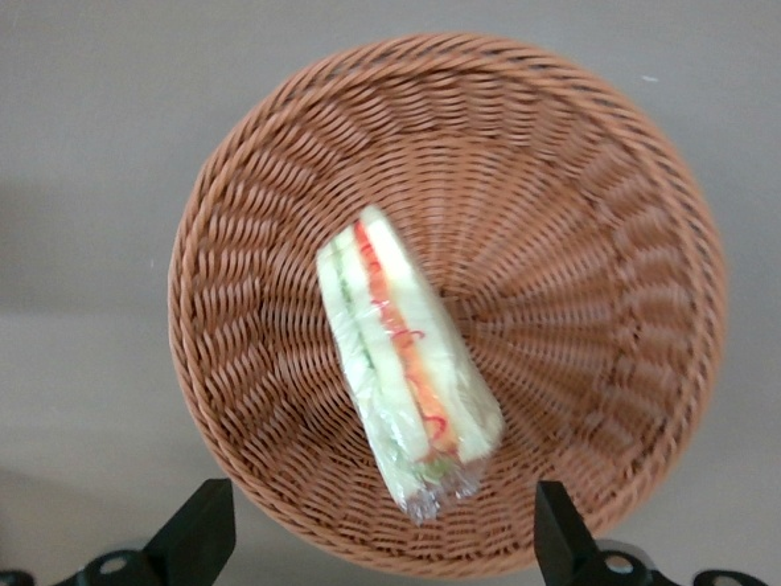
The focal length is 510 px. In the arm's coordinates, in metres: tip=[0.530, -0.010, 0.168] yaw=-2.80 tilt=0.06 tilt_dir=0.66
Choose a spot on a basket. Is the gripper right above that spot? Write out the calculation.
Basket: at (553, 217)
Going straight down, the gripper lands at: (402, 430)
Error right in the image: about 0.079 m
Error up in the image: about 0.087 m
Image right, in the arm's axes = (cos(yaw), sin(yaw)) = (cos(-2.80), sin(-2.80)) = (-0.942, -0.335)
Image up, in the arm's axes = (-sin(yaw), cos(yaw)) = (0.335, -0.942)
Move = error right * image right + error up * image up = 0.079 * (-0.942, -0.335) + 0.087 * (0.335, -0.942) = (-0.045, -0.108) m
Goal = tip + move = (0.530, -0.010) + (-0.045, -0.108) = (0.485, -0.118) m
Distance to move = sqrt((-0.045)^2 + (-0.108)^2) = 0.117 m
Lined up (within 0.02 m)? 0.117 >= 0.02, so no
